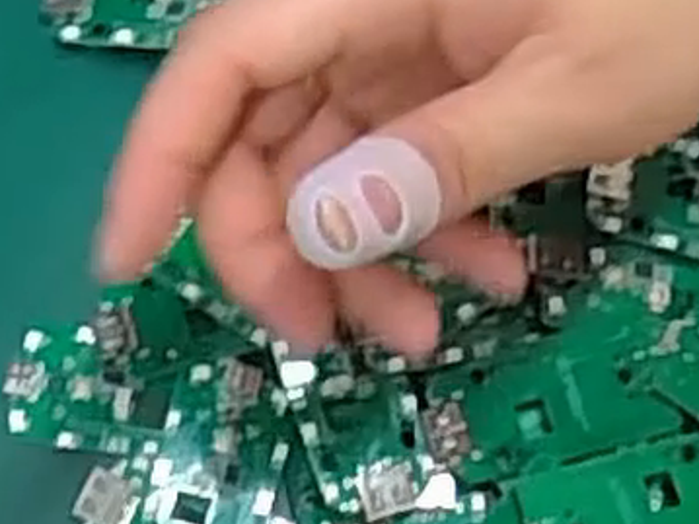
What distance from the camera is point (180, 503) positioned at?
34.0 centimetres

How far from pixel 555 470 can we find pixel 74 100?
165mm

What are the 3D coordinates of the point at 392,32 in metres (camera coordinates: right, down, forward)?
(0.007, -0.040, 0.242)

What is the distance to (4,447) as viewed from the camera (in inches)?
13.61

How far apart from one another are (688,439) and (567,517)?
0.126ft

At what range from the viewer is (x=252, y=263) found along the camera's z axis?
0.869 feet

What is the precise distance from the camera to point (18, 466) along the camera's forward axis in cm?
34.5

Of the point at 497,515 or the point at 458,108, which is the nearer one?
the point at 458,108

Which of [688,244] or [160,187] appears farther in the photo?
[688,244]

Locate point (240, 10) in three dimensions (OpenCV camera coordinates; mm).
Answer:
(-19, -44, 238)

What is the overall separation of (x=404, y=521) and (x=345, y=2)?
153 mm

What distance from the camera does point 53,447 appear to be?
34.7 centimetres

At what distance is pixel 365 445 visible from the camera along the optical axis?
1.128 ft

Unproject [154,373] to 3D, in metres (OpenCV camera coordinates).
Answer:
(-0.050, 0.029, 0.351)

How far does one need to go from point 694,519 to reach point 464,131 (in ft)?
0.52

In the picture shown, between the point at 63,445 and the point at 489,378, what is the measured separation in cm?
11.0

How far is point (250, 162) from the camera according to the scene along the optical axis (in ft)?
0.86

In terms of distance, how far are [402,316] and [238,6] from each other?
73mm

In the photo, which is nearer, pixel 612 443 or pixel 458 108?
pixel 458 108

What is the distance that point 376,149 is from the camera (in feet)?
0.75

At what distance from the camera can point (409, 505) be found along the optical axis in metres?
0.34
